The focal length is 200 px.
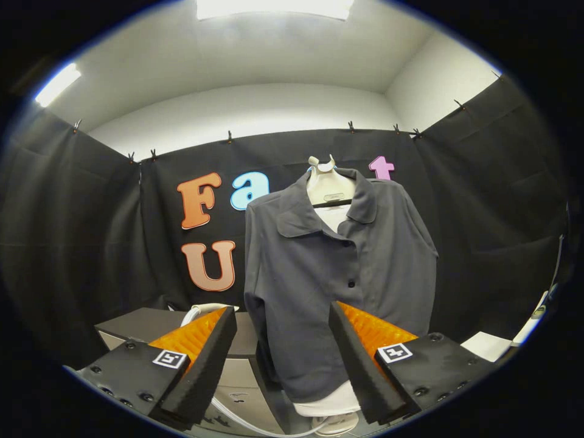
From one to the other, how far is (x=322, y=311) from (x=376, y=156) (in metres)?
1.103

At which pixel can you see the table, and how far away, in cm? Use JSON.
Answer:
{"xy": [141, 323], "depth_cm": 40.4}

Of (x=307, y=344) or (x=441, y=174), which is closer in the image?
(x=307, y=344)

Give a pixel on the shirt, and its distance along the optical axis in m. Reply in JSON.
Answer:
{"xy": [336, 274], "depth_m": 0.377}

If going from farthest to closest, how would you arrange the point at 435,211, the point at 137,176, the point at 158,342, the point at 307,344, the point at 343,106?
the point at 343,106 > the point at 435,211 > the point at 137,176 > the point at 307,344 > the point at 158,342

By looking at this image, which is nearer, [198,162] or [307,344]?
[307,344]

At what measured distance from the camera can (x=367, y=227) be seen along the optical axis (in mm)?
405

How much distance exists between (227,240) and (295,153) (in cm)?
67.2

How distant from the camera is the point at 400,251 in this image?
0.391 metres

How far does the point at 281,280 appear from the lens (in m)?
0.368

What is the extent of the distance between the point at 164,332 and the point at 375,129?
65.32 inches

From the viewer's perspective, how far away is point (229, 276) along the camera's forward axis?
96.0 centimetres

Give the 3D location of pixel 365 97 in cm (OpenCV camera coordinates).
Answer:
(98.0, -180.0, 191.9)

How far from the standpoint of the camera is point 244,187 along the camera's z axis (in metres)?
1.018

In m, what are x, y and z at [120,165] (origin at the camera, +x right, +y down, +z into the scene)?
(-1.012, -0.374, 0.774)

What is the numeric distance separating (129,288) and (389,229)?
1.179 meters

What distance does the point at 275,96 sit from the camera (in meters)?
1.708

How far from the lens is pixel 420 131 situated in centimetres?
120.5

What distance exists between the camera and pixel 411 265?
37.6 centimetres

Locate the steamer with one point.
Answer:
(191, 315)
